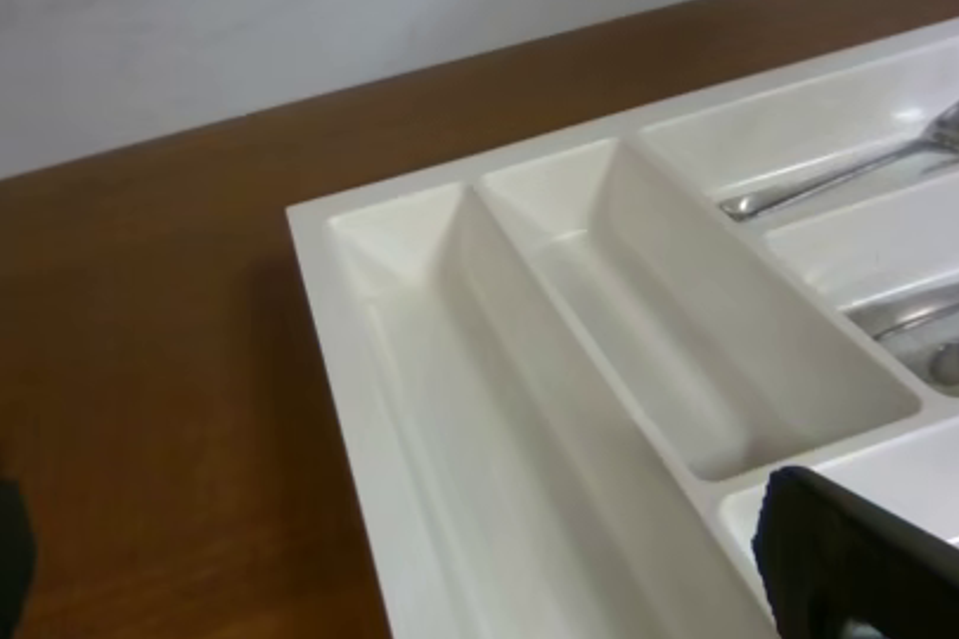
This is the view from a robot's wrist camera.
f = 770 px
* **range to the metal spoon at pixel x=884, y=318 from gripper tips:** 299 mm
